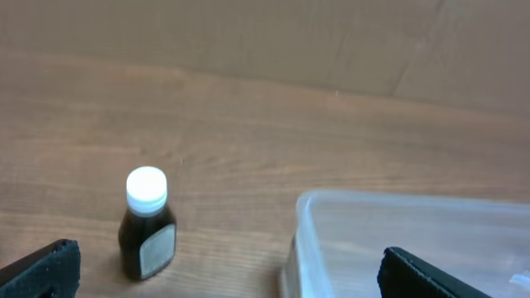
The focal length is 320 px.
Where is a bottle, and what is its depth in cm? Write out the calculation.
Pixel: (146, 236)
Edges: (122, 223), (175, 223)
Apparent span = 175 - 122 = 53 px
True span ≈ 4.3 cm
Distance = focal length · true span / apparent span = 320 · 4.3 / 53 = 26.0 cm
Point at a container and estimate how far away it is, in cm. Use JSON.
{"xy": [471, 236], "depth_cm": 30.8}
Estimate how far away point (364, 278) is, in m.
0.32
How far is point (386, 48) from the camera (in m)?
0.59
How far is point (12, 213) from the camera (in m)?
0.32
